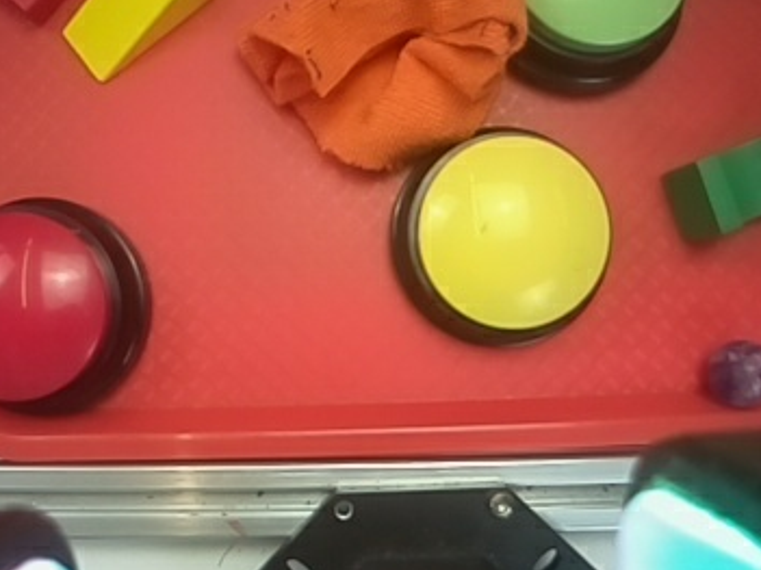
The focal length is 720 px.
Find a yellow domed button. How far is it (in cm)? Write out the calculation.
Pixel: (508, 228)
Opposite edges: (406, 288), (602, 191)
Span in pixels = √((602 − 406)² + (288 − 191)²) = 219 px
Physical span ≈ 8.1 cm
Distance from the camera = focal length × physical span ÷ span in pixels = 720 × 8.1 ÷ 219 = 26.6 cm
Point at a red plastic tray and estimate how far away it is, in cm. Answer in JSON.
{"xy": [243, 352], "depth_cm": 28.8}
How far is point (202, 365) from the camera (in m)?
0.29
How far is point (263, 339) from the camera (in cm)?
28.8
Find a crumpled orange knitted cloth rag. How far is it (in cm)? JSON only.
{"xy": [393, 40], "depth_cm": 28.2}
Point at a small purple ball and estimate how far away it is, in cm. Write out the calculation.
Pixel: (744, 376)
Opposite edges: (740, 341), (740, 408)
Span in pixels = 408 − 341 = 67 px
Physical span ≈ 2.7 cm
Distance from the camera = focal length × physical span ÷ span in pixels = 720 × 2.7 ÷ 67 = 29.0 cm
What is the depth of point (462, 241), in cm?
25.9
